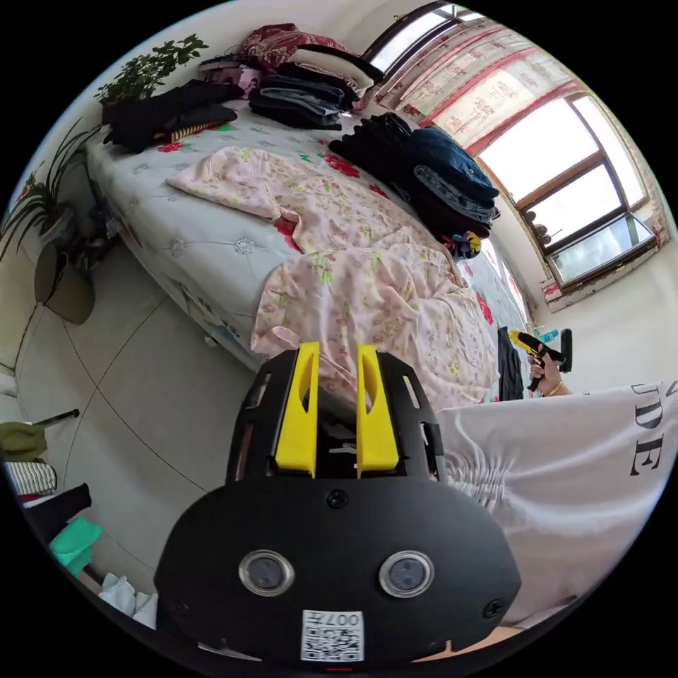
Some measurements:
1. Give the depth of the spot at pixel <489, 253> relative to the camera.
I'd say 105.7 cm.
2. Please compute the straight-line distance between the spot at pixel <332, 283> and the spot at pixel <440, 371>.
Just about 27.3 cm.
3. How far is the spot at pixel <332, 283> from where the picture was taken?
Somewhere near 29.9 cm.
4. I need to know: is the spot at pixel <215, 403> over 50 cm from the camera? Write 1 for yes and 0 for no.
1
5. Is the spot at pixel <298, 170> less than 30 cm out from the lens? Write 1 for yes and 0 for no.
0
